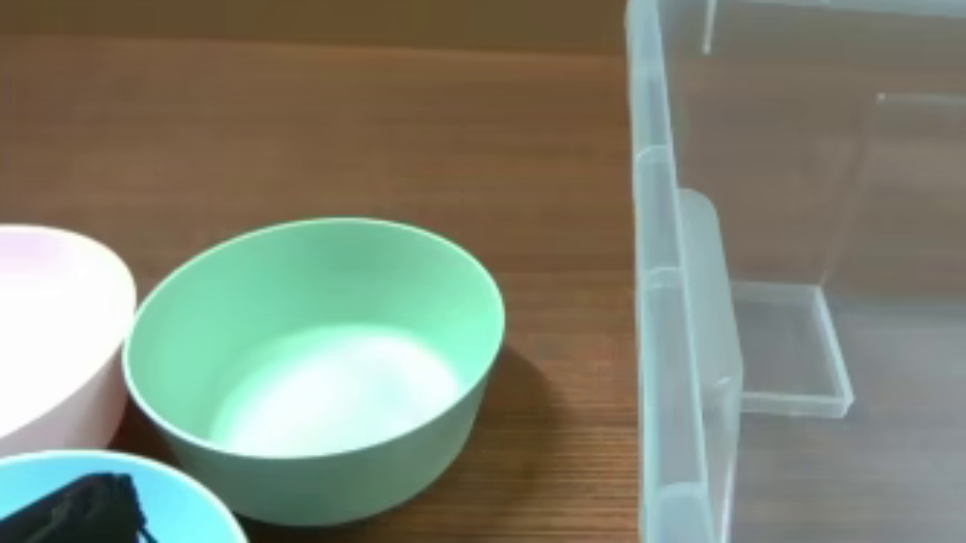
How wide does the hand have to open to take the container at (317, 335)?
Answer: Roughly 11.4 centimetres.
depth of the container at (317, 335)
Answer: Roughly 36.1 centimetres.
